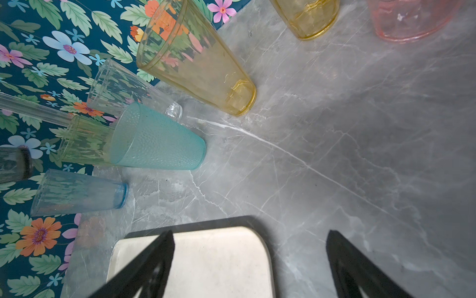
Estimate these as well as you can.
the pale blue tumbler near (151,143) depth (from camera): 20.9 cm
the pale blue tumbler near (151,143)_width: 7.2 cm
